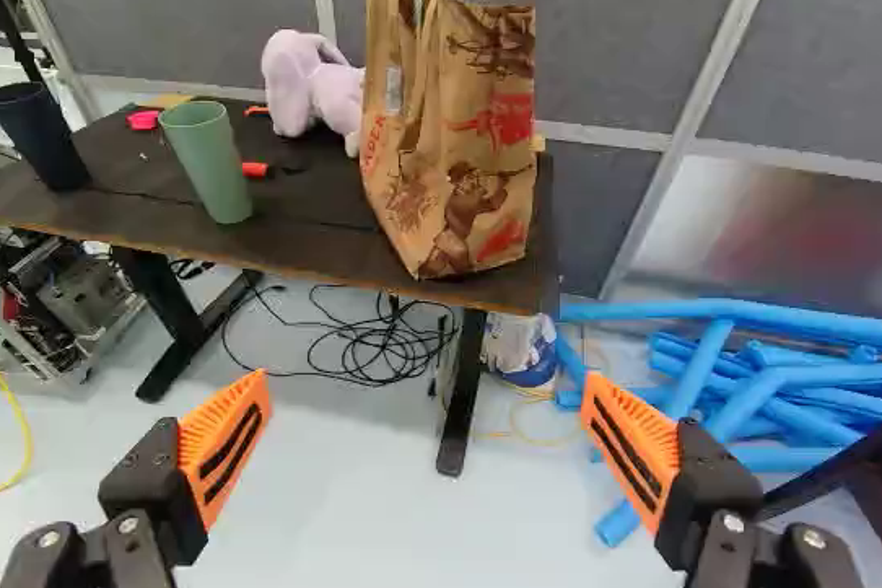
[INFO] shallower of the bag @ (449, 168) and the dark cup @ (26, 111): The bag
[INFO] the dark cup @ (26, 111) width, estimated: 90 millimeters
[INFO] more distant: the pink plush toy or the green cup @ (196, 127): The pink plush toy
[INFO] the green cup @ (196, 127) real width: 77 millimeters
